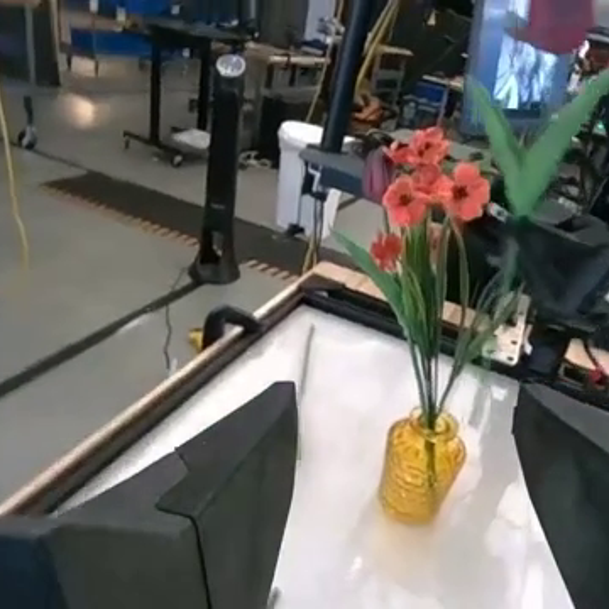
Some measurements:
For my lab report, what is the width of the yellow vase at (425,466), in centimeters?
6.6 cm.
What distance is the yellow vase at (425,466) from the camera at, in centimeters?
48.3 cm.
